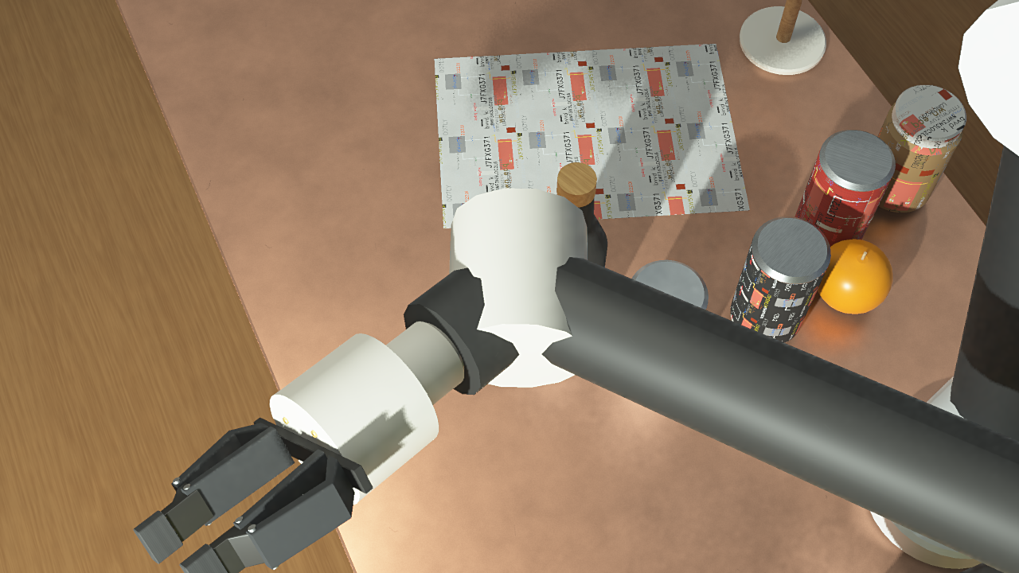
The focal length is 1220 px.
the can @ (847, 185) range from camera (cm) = 105.6
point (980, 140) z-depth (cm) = 212.1
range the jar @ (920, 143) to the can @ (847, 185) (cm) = 9.1
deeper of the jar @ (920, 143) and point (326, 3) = point (326, 3)
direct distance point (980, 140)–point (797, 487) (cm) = 128.9
